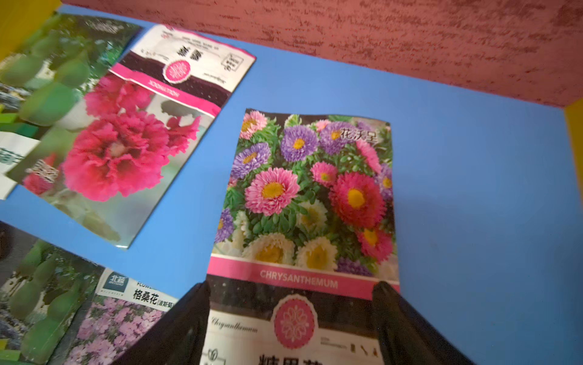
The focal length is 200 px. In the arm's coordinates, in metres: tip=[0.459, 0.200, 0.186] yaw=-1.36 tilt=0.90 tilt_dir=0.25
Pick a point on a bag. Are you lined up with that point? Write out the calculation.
Bag: at (309, 196)
Spot straight below the gripper: (290, 292)
Gap right in the picture ≈ 0.012 m
Gap up in the picture ≈ 0.053 m
Picture right, in the arm's axes = (cos(yaw), sin(yaw)) = (cos(-1.36), sin(-1.36)) = (0.209, -0.978)
Picture up, in the arm's axes = (-sin(yaw), cos(yaw)) = (0.978, 0.209)
Move = gap right * picture right + gap up * picture up = 0.012 * (0.209, -0.978) + 0.053 * (0.978, 0.209) = (0.054, -0.001) m
Target = tip + move = (0.459, 0.200) + (0.054, -0.001) = (0.513, 0.199) m
Distance to move = sqrt(0.054^2 + (-0.001)^2) = 0.054 m
Lined up (within 0.02 m)? 0.054 >= 0.02, so no
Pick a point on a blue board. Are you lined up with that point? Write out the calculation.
Blue board: at (473, 189)
Spot straight below the gripper: (290, 292)
Gap right in the picture ≈ 0.121 m
Gap up in the picture ≈ 0.057 m
Picture right, in the arm's axes = (cos(yaw), sin(yaw)) = (cos(-1.36), sin(-1.36)) = (0.209, -0.978)
Picture up, in the arm's axes = (-sin(yaw), cos(yaw)) = (0.978, 0.209)
Move = gap right * picture right + gap up * picture up = 0.121 * (0.209, -0.978) + 0.057 * (0.978, 0.209) = (0.081, -0.106) m
Target = tip + move = (0.459, 0.200) + (0.081, -0.106) = (0.540, 0.094) m
Distance to move = sqrt(0.081^2 + (-0.106)^2) = 0.133 m
Lined up (within 0.02 m)? 0.133 >= 0.02, so no
